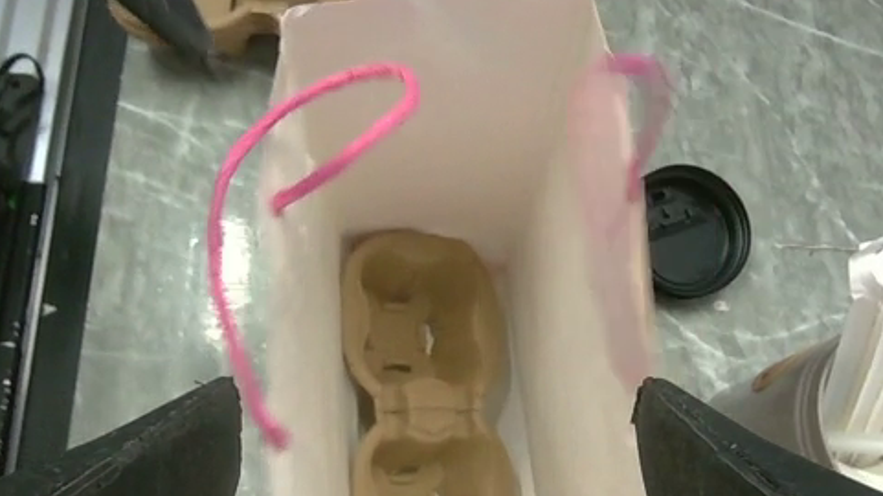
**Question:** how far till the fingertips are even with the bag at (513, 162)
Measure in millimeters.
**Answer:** 197

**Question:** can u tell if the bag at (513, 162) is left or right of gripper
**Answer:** right

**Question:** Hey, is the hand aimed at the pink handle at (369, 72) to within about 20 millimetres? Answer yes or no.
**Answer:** No.

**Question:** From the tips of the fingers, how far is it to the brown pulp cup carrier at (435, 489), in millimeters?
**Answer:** 305

